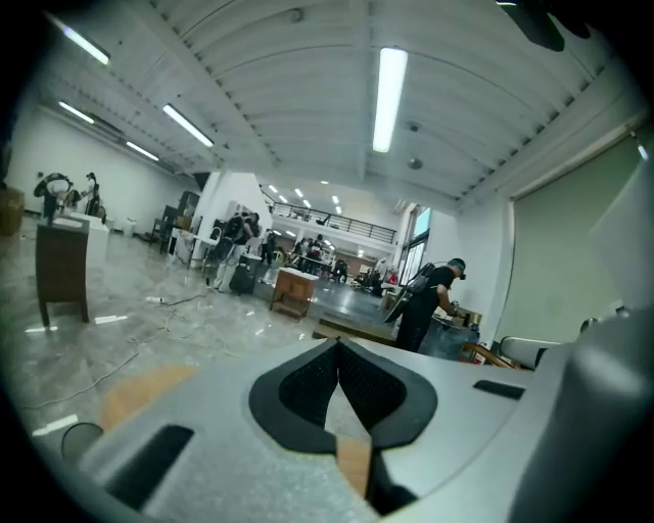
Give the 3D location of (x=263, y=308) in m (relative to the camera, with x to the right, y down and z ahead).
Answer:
(-1.161, 0.791, 2.381)

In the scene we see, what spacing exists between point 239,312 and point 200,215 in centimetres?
329.6

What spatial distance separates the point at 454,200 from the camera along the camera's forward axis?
2.268 m

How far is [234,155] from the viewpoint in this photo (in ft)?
9.257

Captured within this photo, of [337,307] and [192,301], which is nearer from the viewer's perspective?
[192,301]

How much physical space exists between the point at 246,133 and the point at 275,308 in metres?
3.006

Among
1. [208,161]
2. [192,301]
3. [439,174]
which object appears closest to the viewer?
[192,301]

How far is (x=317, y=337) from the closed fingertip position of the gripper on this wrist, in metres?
2.125

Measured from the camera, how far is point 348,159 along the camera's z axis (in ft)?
7.670

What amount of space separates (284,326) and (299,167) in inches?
115.32

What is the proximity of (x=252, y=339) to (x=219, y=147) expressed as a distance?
12.942 ft

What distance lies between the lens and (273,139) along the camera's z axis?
2.158 m

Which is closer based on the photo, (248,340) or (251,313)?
(248,340)

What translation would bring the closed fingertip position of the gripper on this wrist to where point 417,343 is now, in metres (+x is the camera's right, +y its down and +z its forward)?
(0.879, 0.814, 1.289)

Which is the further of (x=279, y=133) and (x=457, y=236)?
(x=457, y=236)

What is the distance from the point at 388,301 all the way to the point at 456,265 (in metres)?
2.533

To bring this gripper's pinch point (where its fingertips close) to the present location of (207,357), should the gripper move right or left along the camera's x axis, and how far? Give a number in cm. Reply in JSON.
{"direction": "left", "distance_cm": 104.9}

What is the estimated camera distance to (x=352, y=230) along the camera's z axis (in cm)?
534.7

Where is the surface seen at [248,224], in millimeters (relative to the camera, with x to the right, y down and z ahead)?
(-1414, -629, 2372)

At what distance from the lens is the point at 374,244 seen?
5.200m

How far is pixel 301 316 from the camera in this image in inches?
98.74

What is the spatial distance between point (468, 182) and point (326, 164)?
2445mm

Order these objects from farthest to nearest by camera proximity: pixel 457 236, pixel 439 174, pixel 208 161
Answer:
1. pixel 208 161
2. pixel 457 236
3. pixel 439 174

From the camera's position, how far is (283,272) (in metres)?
2.435

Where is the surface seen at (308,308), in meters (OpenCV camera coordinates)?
(-0.454, 0.867, 2.724)

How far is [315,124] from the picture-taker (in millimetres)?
1697

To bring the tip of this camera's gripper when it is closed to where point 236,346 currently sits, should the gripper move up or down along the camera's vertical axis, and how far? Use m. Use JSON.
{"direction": "down", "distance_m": 0.783}
